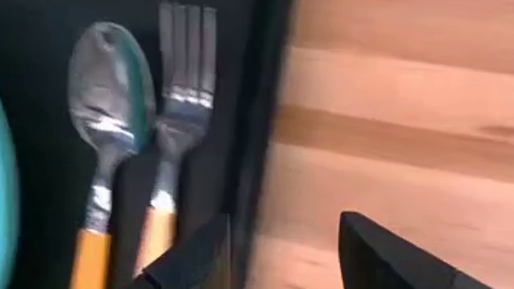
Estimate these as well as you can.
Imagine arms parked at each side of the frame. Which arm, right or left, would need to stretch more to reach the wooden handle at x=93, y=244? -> right
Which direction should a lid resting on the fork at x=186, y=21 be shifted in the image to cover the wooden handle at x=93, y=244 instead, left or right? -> left
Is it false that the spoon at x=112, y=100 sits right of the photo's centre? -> yes
